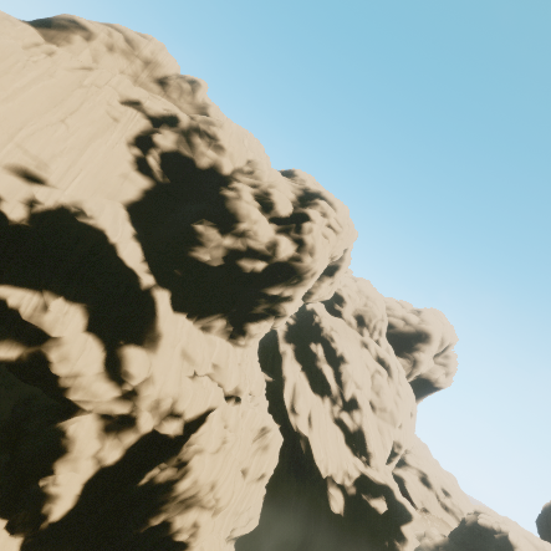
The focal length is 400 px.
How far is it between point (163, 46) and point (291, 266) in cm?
2588

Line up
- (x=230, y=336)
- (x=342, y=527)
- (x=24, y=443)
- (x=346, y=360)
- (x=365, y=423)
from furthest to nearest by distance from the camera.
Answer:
(x=346, y=360)
(x=365, y=423)
(x=342, y=527)
(x=230, y=336)
(x=24, y=443)

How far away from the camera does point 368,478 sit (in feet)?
144

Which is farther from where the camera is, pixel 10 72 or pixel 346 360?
pixel 346 360

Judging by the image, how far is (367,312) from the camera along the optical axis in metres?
63.9

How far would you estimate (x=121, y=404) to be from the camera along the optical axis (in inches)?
978

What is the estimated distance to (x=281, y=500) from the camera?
41.4 metres

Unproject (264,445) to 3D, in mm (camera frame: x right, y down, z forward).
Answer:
(-896, 15318, 36053)

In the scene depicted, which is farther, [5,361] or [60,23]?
[60,23]

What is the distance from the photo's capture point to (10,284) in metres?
25.0

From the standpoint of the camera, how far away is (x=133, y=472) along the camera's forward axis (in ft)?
82.5

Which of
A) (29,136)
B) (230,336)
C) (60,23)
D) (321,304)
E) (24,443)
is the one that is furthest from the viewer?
(321,304)

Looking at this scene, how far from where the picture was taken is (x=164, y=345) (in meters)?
27.7

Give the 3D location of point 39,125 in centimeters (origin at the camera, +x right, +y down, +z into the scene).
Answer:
(-1558, -999, 2719)

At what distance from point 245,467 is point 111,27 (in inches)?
1618

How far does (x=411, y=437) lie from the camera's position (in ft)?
185

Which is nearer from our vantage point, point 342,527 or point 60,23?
point 60,23

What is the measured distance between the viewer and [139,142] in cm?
3392

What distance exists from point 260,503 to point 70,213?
30.4 metres

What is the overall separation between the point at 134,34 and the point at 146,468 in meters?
36.9

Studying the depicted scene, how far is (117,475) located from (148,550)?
7602 millimetres

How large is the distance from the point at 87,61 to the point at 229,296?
23.9 metres

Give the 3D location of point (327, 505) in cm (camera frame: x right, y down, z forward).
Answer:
(558, 2406, 4165)
